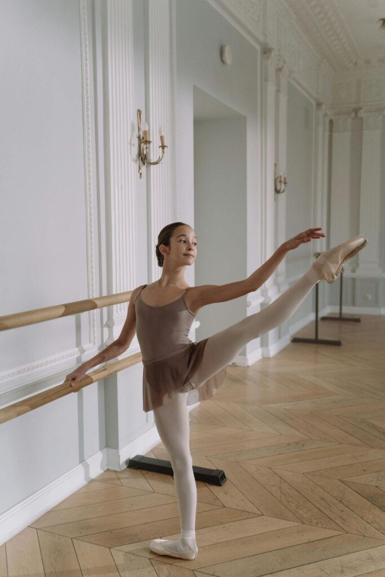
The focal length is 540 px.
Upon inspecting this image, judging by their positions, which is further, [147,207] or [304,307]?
[304,307]

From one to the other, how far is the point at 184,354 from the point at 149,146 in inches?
67.9

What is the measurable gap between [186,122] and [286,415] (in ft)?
7.70

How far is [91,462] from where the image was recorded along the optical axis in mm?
3064

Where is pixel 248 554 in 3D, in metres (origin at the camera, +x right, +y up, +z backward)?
(0.24, -1.16, -2.33)

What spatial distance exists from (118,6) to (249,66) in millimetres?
2518

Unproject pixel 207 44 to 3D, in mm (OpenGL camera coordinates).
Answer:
(119, 1980, -4344)

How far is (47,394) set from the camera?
7.69ft

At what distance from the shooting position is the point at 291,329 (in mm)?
7145

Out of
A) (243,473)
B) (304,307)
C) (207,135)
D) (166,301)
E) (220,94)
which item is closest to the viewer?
(166,301)

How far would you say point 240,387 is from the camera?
4.84 m

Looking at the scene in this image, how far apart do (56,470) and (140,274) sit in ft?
4.23

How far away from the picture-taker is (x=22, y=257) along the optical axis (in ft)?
8.09

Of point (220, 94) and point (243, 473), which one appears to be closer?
point (243, 473)

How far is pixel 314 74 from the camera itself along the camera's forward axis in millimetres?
7789

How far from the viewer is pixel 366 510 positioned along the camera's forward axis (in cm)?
267

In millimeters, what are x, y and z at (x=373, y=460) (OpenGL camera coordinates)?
(1102, -1045, -3266)

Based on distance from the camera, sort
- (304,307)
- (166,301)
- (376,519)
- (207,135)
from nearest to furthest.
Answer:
(166,301), (376,519), (207,135), (304,307)

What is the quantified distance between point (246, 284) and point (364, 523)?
1.41m

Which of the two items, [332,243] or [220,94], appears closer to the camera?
[220,94]

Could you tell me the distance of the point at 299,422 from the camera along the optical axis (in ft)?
12.9

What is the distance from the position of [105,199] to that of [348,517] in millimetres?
2109

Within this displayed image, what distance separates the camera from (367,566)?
2.22 meters
